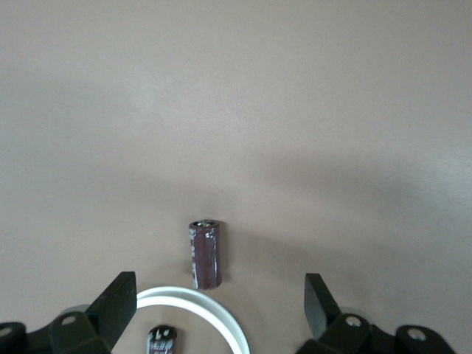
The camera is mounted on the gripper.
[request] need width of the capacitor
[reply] approx. 2.7 cm
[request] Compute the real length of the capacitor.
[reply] approx. 6.6 cm
